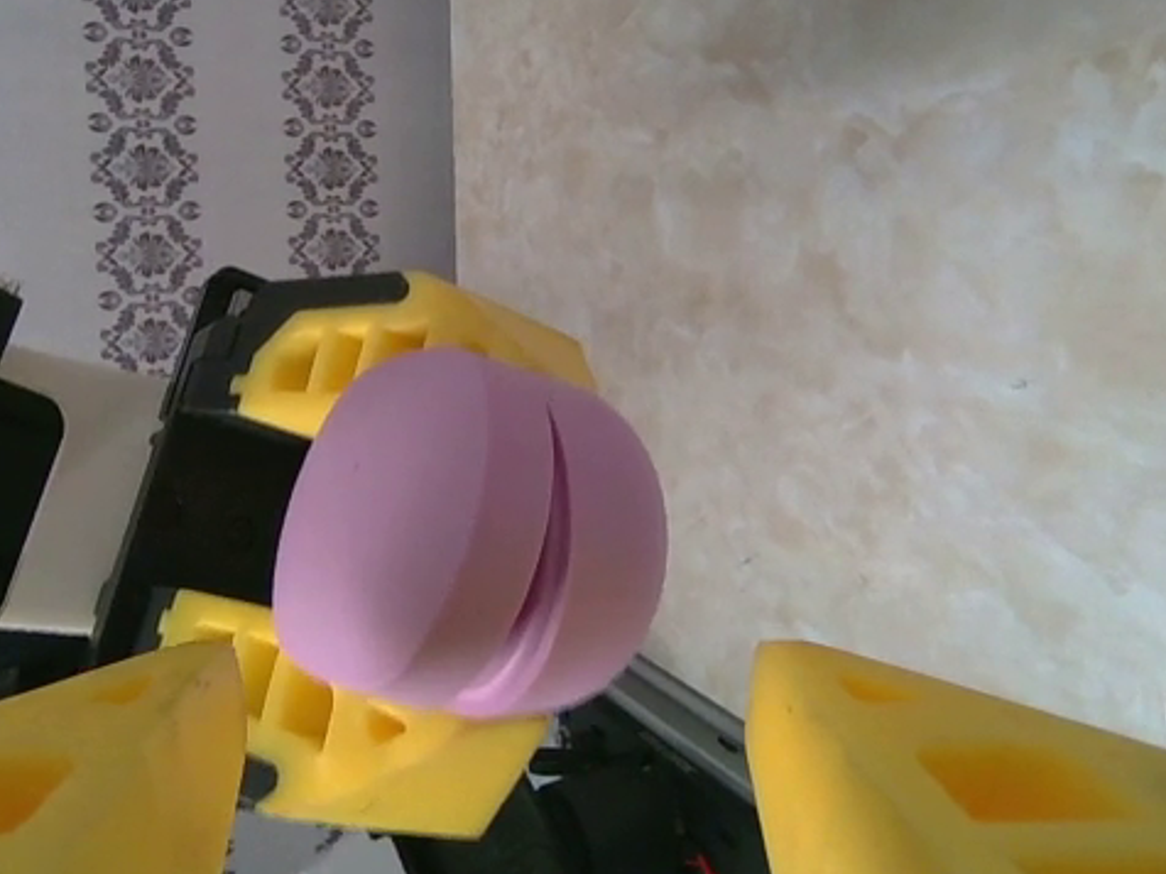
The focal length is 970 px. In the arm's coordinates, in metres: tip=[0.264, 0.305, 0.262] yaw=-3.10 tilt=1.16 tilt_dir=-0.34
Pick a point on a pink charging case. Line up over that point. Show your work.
Pink charging case: pixel (471, 547)
Going straight down, the gripper lands at: (552, 674)
Offset right in the image ≈ -0.003 m
Offset up in the image ≈ 0.013 m
Image right, in the arm's axes = (cos(yaw), sin(yaw)) = (cos(-3.10), sin(-3.10)) = (-0.999, -0.042)
Image up, in the arm's axes = (-sin(yaw), cos(yaw)) = (0.042, -0.999)
Move = offset right × image right + offset up × image up = -0.003 × (-0.999, -0.042) + 0.013 × (0.042, -0.999) = (0.004, -0.013) m
Goal = tip + move = (0.264, 0.305) + (0.004, -0.013) = (0.268, 0.292) m
Distance to move = √(0.004² + (-0.013)²) = 0.014 m
Lined up to begin with (within 0.02 m)? 0.014 < 0.02, so yes
